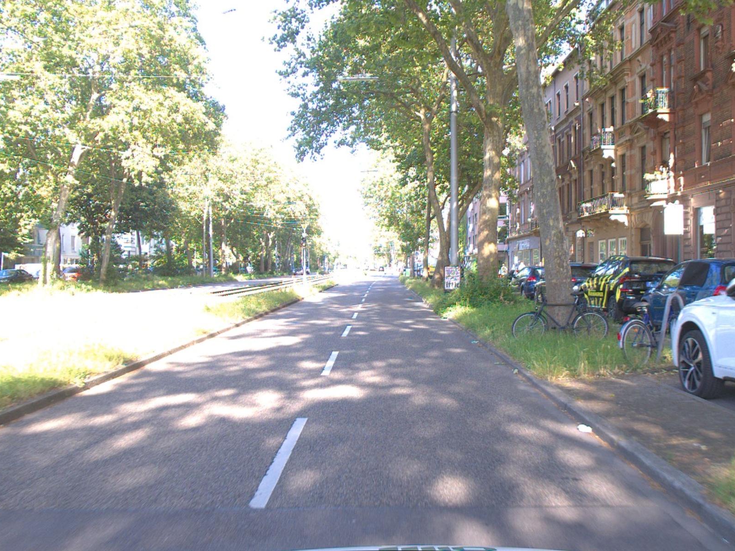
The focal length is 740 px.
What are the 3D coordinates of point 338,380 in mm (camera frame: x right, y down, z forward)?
(-392, 1390, 10276)

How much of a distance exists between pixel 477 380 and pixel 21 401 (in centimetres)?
565

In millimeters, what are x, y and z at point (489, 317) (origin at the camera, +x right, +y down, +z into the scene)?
(2865, 945, 17274)

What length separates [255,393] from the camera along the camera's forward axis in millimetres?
9186

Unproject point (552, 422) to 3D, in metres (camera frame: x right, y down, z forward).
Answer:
(1.88, 1.43, 7.46)

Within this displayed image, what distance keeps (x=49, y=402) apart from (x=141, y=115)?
36.3 m

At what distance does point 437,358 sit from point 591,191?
1478 inches

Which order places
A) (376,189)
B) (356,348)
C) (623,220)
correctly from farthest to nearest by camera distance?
1. (376,189)
2. (623,220)
3. (356,348)

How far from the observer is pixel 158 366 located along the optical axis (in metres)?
11.8

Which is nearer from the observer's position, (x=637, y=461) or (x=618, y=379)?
(x=637, y=461)

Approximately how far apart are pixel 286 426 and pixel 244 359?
211 inches

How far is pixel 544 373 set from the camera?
981cm

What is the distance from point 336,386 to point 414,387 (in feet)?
3.35

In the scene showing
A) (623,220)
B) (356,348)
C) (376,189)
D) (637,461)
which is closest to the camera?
(637,461)

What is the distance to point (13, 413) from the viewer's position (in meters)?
7.50

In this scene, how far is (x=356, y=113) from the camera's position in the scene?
3735cm

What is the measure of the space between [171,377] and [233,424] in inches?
142

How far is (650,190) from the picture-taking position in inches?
1354

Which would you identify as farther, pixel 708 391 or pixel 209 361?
pixel 209 361

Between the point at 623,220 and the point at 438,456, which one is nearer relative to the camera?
the point at 438,456

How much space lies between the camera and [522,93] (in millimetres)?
13555

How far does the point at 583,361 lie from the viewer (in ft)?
32.6

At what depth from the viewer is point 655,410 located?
24.2 feet
